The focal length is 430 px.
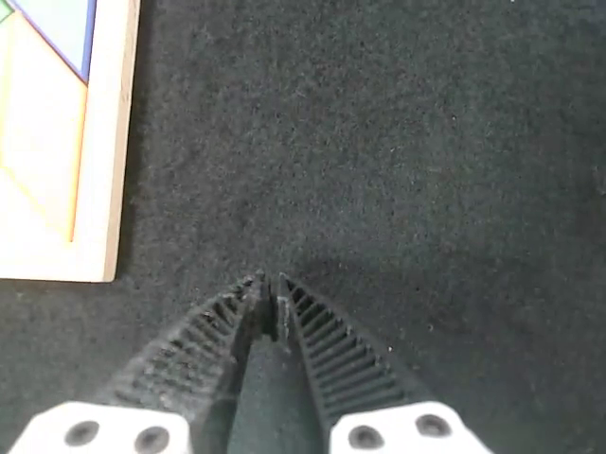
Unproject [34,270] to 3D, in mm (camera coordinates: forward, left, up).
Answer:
(143, 94, -14)

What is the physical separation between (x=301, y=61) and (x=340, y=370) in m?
0.11

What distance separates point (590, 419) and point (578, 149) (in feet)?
0.30

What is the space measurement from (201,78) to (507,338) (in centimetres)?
13.9

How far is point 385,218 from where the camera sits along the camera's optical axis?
0.15 metres

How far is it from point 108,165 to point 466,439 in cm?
13.3

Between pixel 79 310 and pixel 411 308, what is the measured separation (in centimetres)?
11.4

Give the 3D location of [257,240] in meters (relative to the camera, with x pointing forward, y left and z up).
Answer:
(0.148, 0.020, -0.005)

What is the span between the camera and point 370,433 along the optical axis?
7.7cm

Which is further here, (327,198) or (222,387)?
(327,198)

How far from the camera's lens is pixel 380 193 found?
14.9 centimetres

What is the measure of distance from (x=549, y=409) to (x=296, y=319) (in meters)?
0.10

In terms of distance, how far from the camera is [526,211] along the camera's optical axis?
148mm

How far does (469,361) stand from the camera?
0.14m

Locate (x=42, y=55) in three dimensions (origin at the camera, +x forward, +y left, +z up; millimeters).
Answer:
(150, 96, 61)

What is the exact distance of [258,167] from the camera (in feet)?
0.49

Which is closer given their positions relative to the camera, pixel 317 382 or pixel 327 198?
pixel 317 382

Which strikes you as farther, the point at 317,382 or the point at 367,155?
the point at 367,155

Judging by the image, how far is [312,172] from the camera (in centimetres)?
15.0

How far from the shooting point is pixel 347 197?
0.15 metres

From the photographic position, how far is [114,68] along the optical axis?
0.490ft
